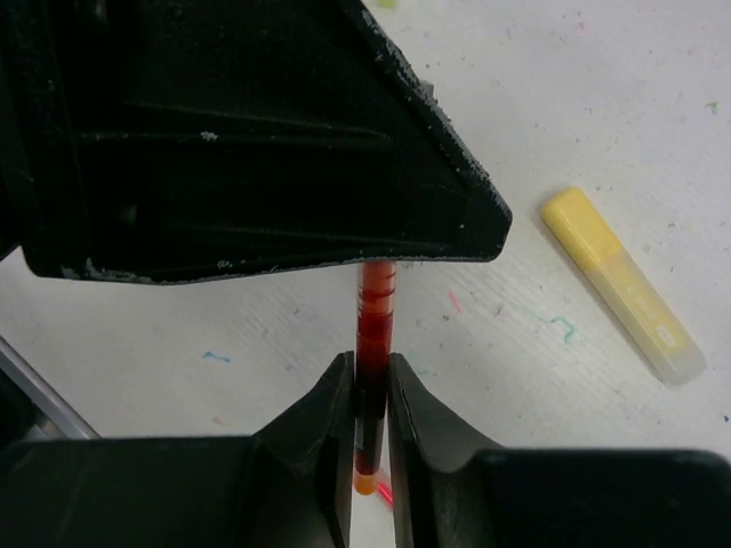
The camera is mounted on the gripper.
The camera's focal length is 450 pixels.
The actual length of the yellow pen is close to 119 mm.
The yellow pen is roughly 22 mm across.
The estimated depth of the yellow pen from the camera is 231 mm.
